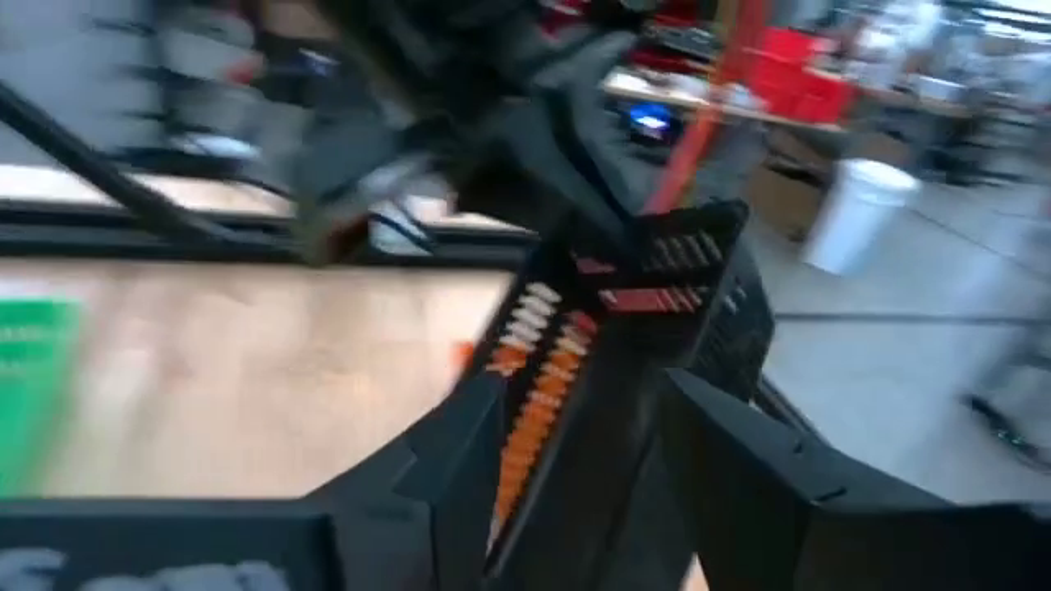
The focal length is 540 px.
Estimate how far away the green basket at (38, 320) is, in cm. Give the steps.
True span: about 10.1 cm
Edge pixels: (38, 301), (38, 471)
Apparent span = 471 - 301 = 170 px
Depth = focal length * true span / apparent span = 540 * 10.1 / 170 = 32.1 cm
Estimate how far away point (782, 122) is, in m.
2.666
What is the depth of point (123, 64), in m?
2.056
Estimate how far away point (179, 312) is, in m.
0.433
